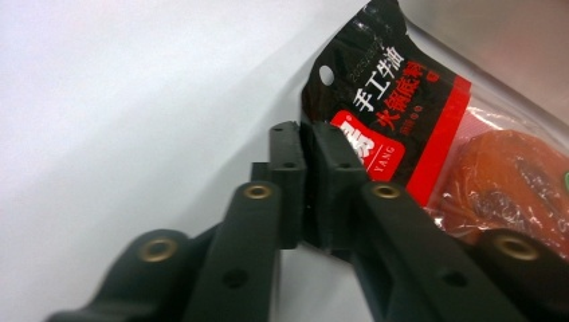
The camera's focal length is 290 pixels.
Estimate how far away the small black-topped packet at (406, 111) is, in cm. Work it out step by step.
Real size ≈ 5.9 cm
Edges: (332, 41), (447, 151)
Apparent size = √((447 - 332)² + (151 - 41)²) = 159 px
Depth = focal length · real size / apparent size = 290 · 5.9 / 159 = 10.8 cm
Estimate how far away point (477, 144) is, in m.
0.11
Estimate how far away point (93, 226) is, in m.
0.10
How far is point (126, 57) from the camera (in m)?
0.13
